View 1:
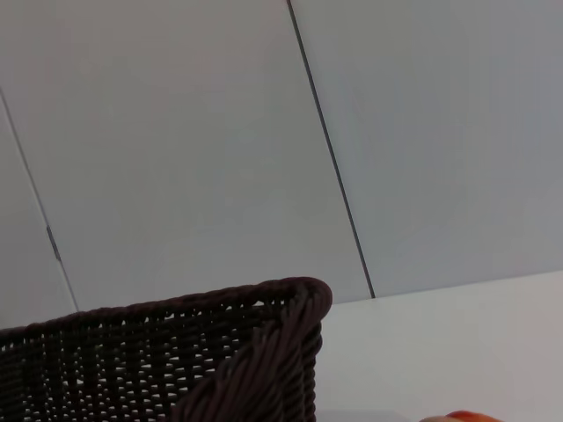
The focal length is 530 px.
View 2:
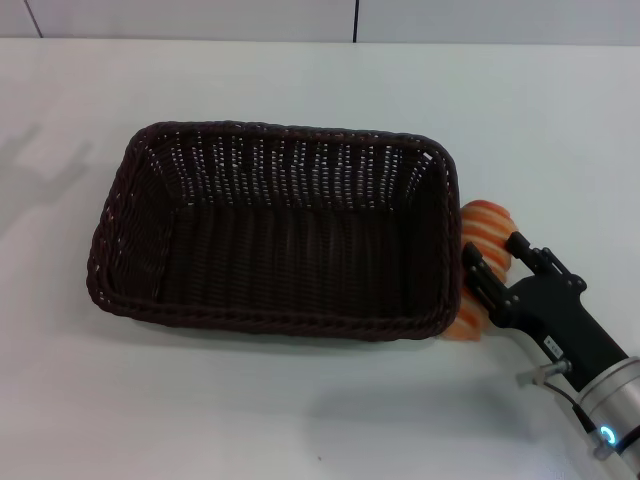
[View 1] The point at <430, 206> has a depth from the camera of 56.9 cm.
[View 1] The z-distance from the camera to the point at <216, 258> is 65.1 cm.
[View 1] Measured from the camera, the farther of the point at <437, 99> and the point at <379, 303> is the point at <379, 303>.
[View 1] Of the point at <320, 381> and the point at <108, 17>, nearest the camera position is the point at <320, 381>.
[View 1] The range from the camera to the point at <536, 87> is 50.6 cm.
